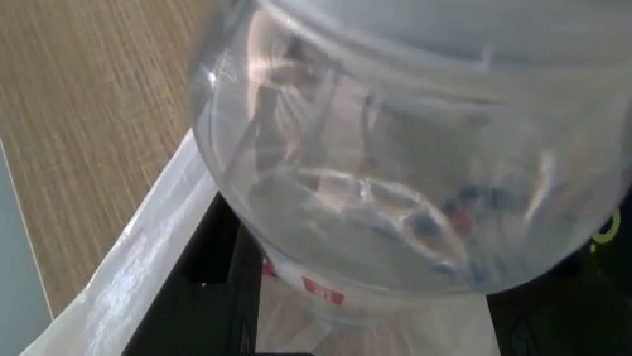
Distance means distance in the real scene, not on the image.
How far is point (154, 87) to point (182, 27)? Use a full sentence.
The 3D distance between point (154, 87) and point (182, 27) comes to 3.8 centimetres.

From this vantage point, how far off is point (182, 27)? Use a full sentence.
Point (182, 27) has a depth from the camera of 21.5 centimetres.

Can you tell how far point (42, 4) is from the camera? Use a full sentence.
The estimated depth of point (42, 4) from the camera is 22.1 centimetres.

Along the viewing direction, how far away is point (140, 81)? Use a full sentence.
Along the camera's viewing axis, point (140, 81) is 20.4 centimetres out.

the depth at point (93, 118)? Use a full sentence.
The z-distance from the camera to point (93, 118) is 19.7 centimetres.

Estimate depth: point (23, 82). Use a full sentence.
The depth of point (23, 82) is 20.3 centimetres.

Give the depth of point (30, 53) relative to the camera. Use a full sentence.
The range from the camera to point (30, 53) is 21.0 centimetres.

